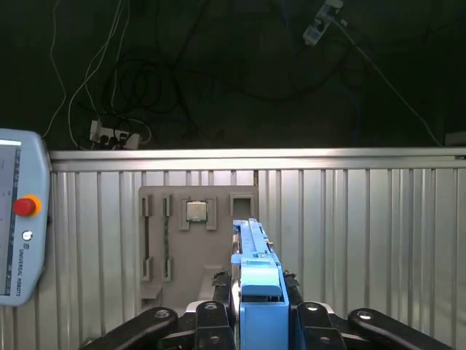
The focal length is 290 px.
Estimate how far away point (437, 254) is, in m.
0.512
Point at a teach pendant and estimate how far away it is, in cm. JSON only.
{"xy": [18, 219], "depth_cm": 47.1}
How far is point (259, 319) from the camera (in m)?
0.119
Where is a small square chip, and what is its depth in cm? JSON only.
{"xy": [194, 211], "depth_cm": 48.8}
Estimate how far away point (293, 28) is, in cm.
130.0
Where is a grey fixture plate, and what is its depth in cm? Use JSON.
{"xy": [196, 265], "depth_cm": 50.2}
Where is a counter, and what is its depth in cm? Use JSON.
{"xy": [364, 240], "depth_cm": 51.1}
